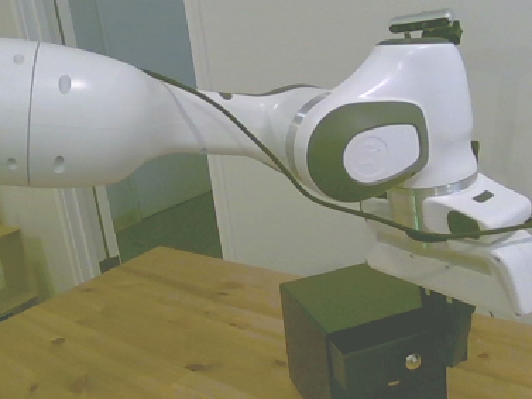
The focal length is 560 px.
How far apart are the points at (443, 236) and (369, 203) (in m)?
0.114
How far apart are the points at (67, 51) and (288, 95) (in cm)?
23.2
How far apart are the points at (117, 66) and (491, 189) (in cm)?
34.6
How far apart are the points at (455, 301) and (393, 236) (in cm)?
8.9
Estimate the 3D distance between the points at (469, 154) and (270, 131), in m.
0.185
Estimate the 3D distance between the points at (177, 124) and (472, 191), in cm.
27.5
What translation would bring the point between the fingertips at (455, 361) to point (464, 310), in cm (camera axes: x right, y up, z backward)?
-0.4, 6.3, 3.7
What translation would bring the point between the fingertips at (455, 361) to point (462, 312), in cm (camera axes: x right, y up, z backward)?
-0.8, 6.2, 3.9
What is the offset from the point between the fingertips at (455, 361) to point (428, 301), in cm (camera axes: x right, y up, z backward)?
-3.3, 6.9, 1.4
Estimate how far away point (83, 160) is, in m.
0.388
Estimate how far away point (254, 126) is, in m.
0.554
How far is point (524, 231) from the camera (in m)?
0.489
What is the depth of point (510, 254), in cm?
47.1
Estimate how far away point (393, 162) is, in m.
0.461
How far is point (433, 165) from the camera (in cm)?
49.6
